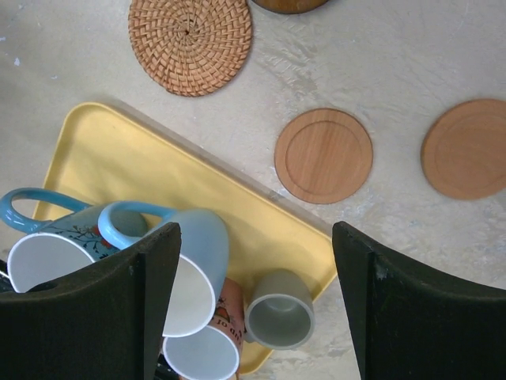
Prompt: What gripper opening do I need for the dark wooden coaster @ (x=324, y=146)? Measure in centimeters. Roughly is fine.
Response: ~9 cm

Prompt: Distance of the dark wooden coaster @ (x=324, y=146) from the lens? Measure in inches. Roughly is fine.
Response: ~11 in

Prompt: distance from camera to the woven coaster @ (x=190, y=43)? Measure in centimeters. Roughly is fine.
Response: ~27 cm

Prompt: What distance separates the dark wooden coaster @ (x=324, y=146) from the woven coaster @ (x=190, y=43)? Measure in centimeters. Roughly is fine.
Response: ~15 cm

